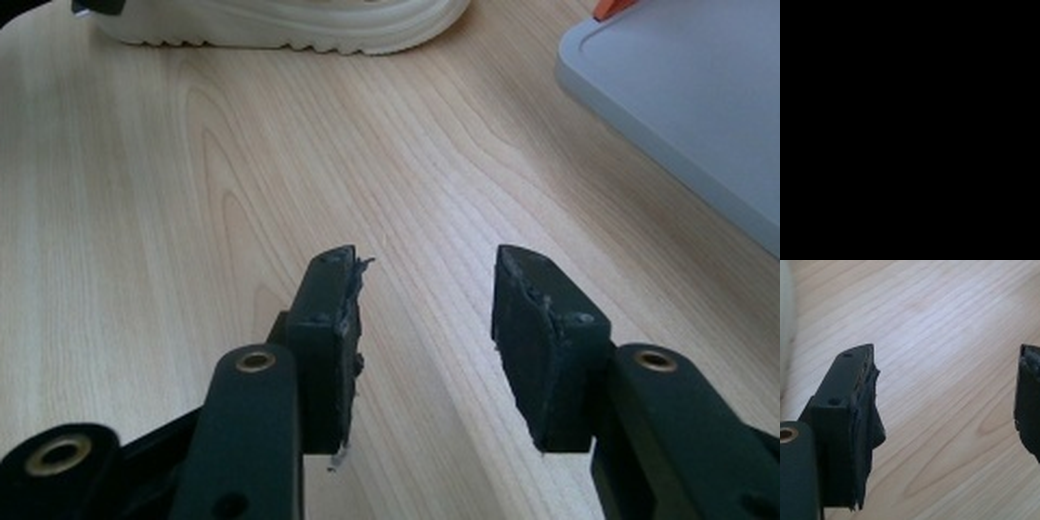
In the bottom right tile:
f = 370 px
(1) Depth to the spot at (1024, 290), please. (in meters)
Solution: 0.223m.
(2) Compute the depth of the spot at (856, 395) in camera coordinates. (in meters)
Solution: 0.084m.
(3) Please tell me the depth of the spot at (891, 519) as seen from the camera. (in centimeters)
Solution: 17.4cm.
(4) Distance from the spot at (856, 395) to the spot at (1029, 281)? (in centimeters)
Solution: 18.1cm.
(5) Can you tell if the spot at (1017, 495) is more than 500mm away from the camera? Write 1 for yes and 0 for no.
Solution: 0
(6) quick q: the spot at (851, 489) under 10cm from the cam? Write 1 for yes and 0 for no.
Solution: 1
